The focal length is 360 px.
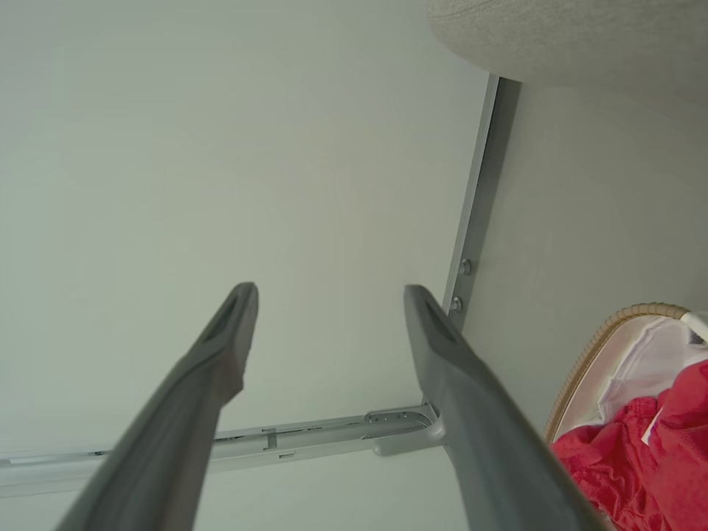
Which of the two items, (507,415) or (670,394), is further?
(670,394)

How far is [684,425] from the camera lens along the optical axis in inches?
12.38

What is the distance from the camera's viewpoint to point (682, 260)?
17.31 inches

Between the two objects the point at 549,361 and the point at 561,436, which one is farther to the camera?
the point at 549,361

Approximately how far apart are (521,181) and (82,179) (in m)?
0.762

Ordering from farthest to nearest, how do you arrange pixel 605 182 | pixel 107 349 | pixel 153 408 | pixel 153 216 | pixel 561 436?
pixel 107 349
pixel 153 216
pixel 605 182
pixel 561 436
pixel 153 408

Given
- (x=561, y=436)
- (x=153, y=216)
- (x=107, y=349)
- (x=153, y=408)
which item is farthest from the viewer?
(x=107, y=349)

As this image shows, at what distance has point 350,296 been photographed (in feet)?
2.549

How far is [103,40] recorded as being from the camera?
0.474 m

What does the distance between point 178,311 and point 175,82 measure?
16.36 inches

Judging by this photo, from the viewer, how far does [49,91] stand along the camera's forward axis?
1.564 feet

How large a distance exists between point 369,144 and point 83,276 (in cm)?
56.7

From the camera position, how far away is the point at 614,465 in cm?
38.3

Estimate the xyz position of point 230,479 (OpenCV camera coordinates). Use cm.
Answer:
(-25.6, 44.7, 72.3)

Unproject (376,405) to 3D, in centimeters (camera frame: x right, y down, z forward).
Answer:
(5.7, 36.2, 94.4)

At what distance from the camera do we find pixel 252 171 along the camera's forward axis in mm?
612

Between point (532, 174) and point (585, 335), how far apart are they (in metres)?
0.281

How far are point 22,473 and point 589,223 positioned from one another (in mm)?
1173

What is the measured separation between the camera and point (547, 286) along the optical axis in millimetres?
648

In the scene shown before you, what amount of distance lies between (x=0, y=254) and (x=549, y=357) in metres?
0.964

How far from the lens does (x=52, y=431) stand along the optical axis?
734 millimetres

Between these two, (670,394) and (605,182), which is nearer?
(670,394)

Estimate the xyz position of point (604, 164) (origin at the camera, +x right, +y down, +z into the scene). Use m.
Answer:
(0.347, -0.140, 0.529)
